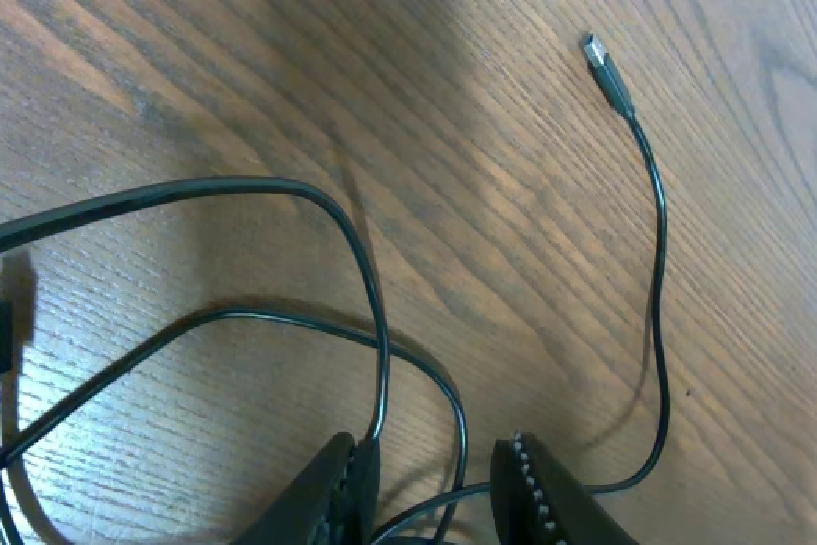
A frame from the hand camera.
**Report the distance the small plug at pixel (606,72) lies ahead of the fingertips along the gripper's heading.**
20 cm

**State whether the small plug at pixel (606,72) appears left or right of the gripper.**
right

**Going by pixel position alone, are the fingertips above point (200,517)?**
yes

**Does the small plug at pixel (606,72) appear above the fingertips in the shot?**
yes

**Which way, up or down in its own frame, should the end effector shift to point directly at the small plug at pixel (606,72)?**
up

